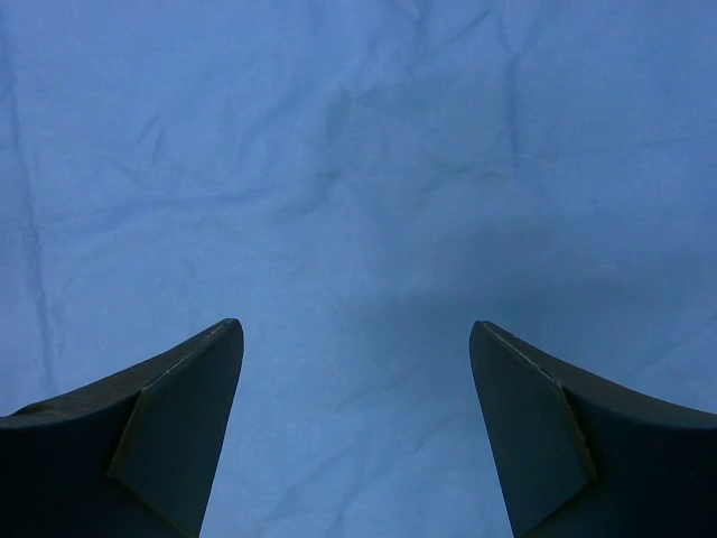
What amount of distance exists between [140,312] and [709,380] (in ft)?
1.109

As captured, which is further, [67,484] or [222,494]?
[222,494]

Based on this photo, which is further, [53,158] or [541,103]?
[53,158]

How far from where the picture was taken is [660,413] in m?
0.068

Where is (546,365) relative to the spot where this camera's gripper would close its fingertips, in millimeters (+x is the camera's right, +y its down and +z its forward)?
(46, 3, -50)

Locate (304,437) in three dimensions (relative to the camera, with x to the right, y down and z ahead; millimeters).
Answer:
(-32, 105, 271)

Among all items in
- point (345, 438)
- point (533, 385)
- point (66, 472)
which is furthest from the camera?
point (345, 438)

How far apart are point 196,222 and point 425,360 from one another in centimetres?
16.0

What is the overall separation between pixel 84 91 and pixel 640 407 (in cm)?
31.7

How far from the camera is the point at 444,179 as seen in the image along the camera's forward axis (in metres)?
0.251

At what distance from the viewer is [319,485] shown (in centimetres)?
27.3

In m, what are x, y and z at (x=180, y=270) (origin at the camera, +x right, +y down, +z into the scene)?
(-0.107, 0.002, 0.270)

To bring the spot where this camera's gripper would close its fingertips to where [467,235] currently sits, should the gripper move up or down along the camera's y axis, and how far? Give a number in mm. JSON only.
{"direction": "up", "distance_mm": 37}

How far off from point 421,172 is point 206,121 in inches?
5.14

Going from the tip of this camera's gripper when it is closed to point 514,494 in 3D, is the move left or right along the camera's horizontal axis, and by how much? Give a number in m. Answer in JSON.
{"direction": "right", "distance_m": 0.041}

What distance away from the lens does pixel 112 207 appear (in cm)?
27.1

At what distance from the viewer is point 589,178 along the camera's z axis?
0.801 ft

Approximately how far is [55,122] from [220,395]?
0.241 m

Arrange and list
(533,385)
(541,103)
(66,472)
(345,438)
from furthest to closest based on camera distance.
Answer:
(345,438) > (541,103) > (533,385) > (66,472)

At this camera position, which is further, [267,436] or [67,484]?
[267,436]

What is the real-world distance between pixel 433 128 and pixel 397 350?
130mm

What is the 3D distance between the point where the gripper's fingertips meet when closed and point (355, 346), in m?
0.118

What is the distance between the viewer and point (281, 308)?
10.46 inches

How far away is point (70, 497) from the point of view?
0.209 ft

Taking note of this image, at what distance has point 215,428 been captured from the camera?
0.122 m

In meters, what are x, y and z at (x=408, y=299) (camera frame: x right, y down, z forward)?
(0.030, 0.019, 0.258)

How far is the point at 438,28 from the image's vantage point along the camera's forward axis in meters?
0.244
